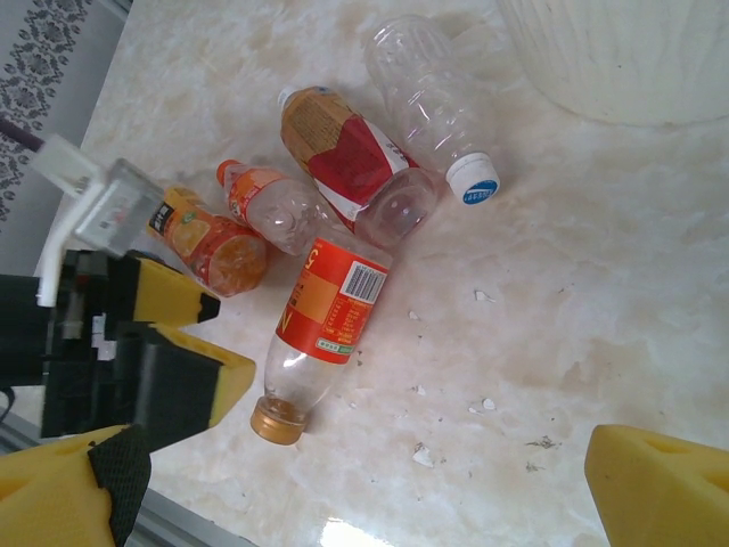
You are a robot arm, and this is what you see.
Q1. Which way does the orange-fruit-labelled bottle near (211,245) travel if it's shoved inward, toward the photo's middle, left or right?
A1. Right

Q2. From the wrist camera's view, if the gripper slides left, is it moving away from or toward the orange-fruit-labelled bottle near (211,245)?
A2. Toward

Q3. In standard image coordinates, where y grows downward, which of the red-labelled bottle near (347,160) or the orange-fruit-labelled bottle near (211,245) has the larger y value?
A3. The orange-fruit-labelled bottle

